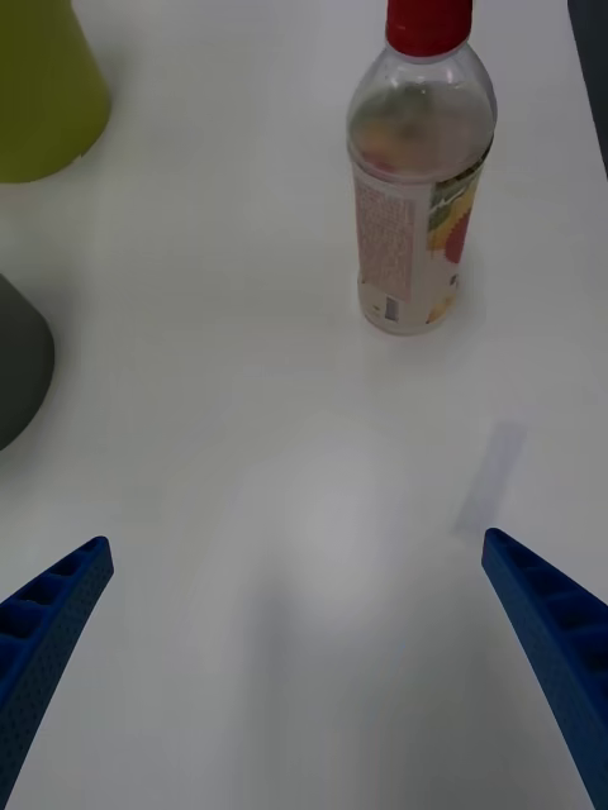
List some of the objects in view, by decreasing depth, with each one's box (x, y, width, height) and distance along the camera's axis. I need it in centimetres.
1. green cup: [0, 0, 110, 182], 42.2 cm
2. plastic bottle: [347, 0, 150, 334], 20.4 cm

